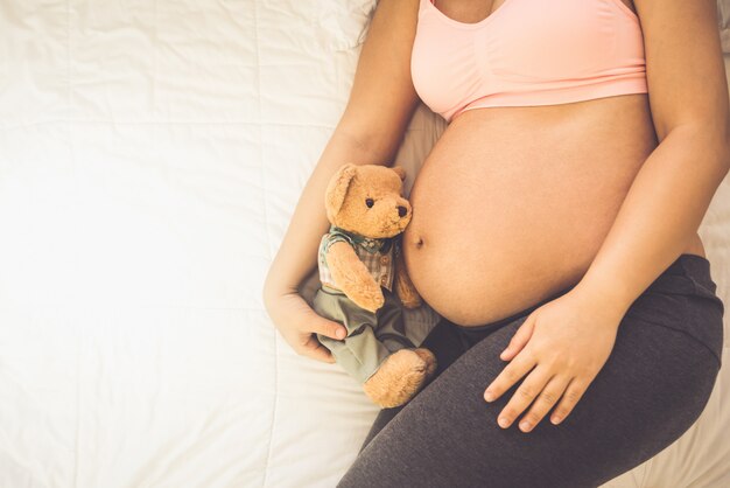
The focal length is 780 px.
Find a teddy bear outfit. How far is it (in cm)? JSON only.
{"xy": [356, 318], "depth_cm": 100.6}
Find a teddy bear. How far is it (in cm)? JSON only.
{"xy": [371, 284], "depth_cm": 95.3}
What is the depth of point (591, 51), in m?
0.939
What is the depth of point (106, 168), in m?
1.159
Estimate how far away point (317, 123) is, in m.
1.177
